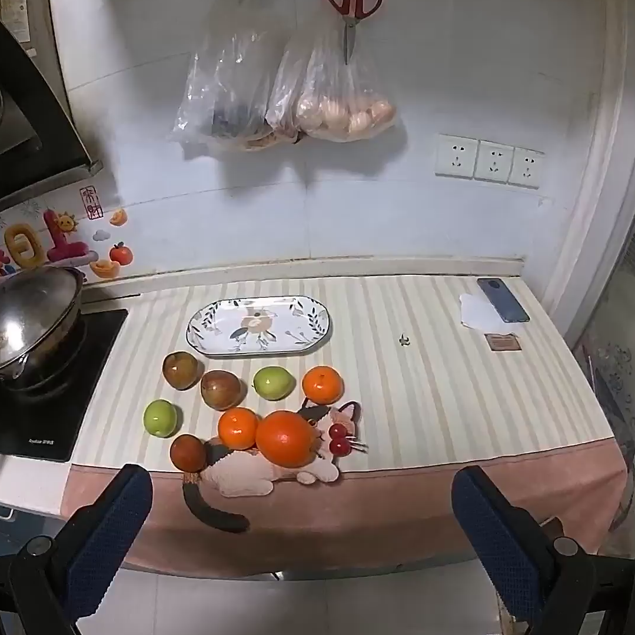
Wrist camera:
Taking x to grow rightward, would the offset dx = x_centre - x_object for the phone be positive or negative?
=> Negative
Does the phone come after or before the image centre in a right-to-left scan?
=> Before
